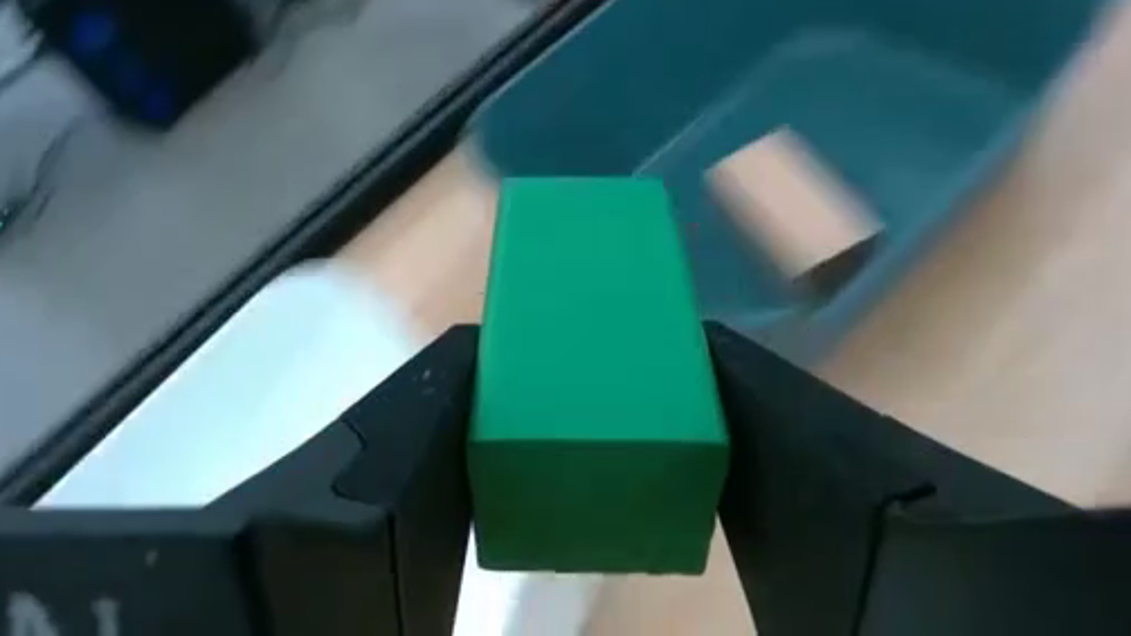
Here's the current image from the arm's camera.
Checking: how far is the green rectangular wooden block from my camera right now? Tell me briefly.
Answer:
The green rectangular wooden block appears at a camera distance of 87mm.
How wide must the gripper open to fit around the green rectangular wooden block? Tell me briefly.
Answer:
The real width of the green rectangular wooden block is roughly 28mm.
